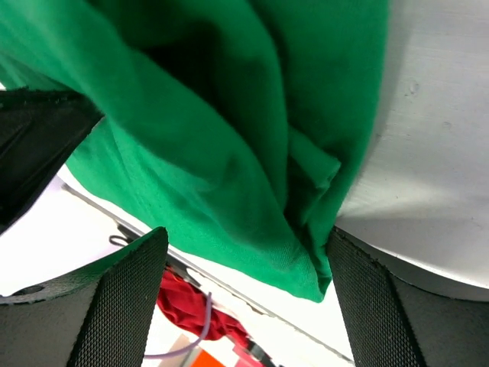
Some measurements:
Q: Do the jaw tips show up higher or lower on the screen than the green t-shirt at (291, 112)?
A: lower
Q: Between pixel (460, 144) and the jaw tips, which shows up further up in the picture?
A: pixel (460, 144)
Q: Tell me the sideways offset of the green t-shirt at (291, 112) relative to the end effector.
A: right by 1.3 cm
